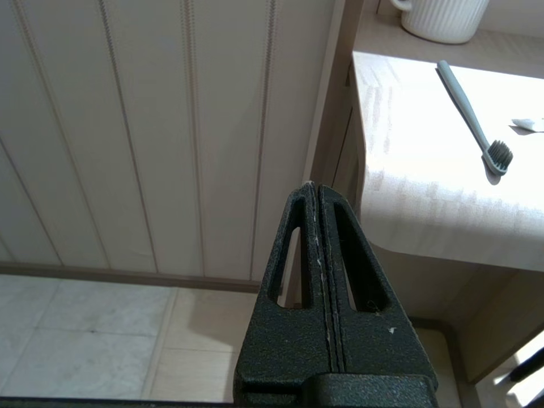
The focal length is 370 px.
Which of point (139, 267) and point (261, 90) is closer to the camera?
point (261, 90)

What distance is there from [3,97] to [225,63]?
0.415 m

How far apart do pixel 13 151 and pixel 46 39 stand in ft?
0.966

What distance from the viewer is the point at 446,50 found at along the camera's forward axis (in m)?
0.396

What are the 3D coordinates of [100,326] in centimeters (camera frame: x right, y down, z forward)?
(-47.7, 34.1, 102.8)

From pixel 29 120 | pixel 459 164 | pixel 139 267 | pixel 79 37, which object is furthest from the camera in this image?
pixel 139 267

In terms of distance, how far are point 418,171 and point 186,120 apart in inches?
20.36

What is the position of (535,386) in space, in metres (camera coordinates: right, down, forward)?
(0.722, 0.502, 0.978)

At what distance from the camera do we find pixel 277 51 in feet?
1.879

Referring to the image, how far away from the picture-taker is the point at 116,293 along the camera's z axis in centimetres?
109.8

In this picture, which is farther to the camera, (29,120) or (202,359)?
(202,359)

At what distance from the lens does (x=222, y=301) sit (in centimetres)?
109.2

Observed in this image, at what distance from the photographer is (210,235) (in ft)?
3.066

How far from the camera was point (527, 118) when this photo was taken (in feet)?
0.984

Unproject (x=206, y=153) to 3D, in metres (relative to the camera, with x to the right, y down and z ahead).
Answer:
(-0.130, -0.099, 0.737)

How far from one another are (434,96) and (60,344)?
1083 millimetres

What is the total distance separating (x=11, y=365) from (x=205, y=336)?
492mm

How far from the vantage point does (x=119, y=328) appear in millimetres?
1027

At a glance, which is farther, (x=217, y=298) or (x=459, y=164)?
(x=217, y=298)

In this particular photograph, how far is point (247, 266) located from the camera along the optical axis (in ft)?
3.383

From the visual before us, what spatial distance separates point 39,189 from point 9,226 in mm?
206

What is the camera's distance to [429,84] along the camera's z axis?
1.106ft

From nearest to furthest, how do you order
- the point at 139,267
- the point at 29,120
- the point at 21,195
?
1. the point at 29,120
2. the point at 21,195
3. the point at 139,267
